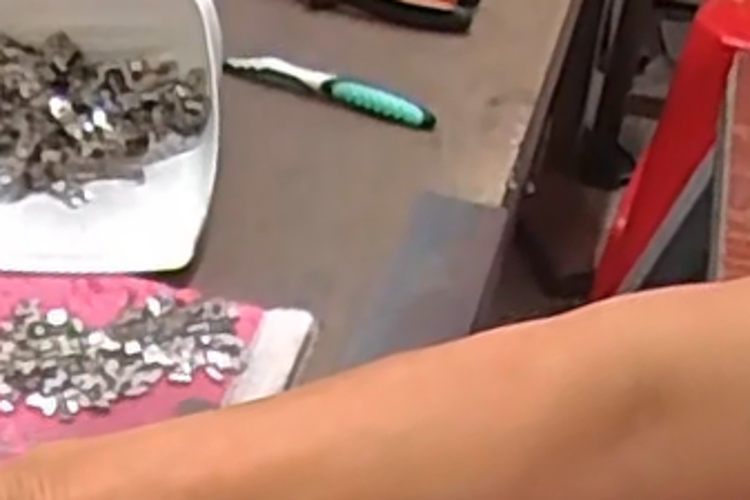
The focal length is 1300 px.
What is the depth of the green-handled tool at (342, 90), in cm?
75.8
